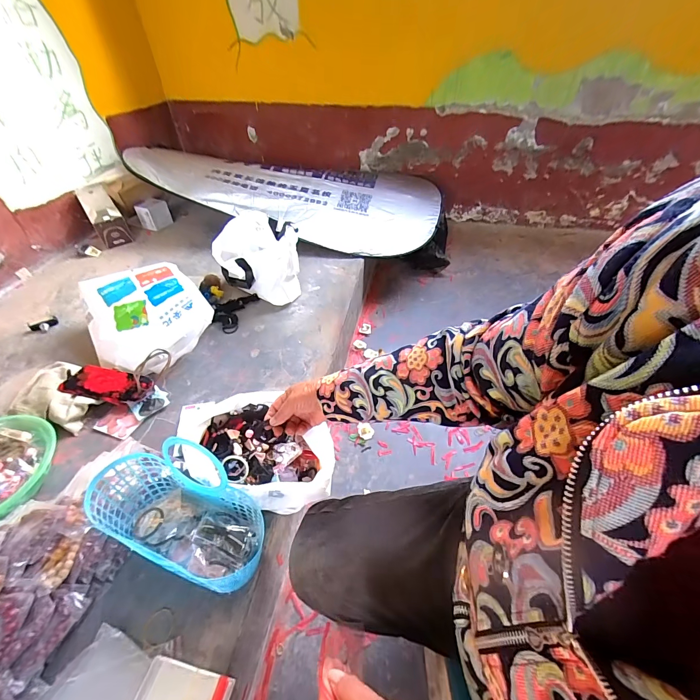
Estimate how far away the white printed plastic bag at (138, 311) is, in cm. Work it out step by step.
Edge pixels: (89, 334), (212, 306)
Actual size ≈ 34.8 cm
Size in the image = sqrt((212 - 89)^2 + (334 - 306)^2) = 126 px
Focal length ≈ 340 px
Depth = focal length * actual size / size in the image = 340 * 34.8 / 126 = 93.9 cm
